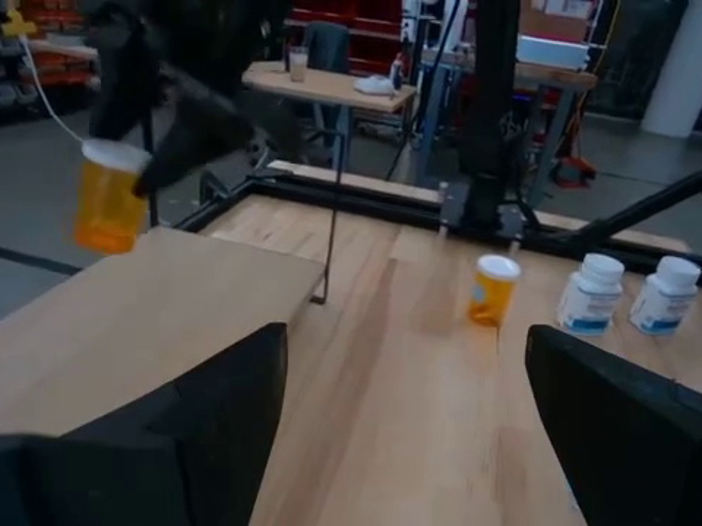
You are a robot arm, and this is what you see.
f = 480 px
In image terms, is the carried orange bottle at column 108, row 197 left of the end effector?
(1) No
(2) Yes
(2) Yes
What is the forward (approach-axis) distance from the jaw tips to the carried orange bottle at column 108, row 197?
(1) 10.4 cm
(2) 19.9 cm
(2) 19.9 cm
